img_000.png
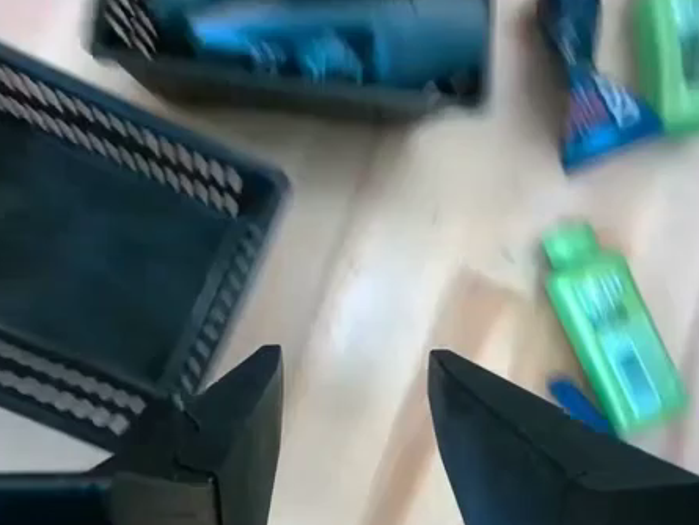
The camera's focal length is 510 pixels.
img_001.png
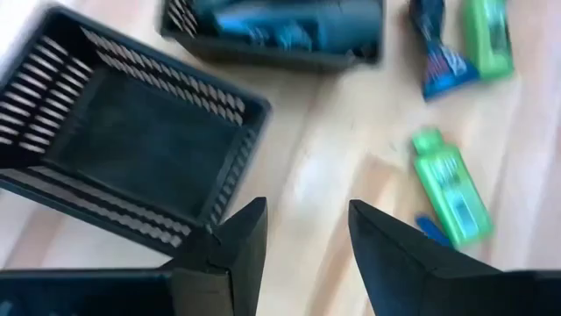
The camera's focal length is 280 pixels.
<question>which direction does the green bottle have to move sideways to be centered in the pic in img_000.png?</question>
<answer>left</answer>
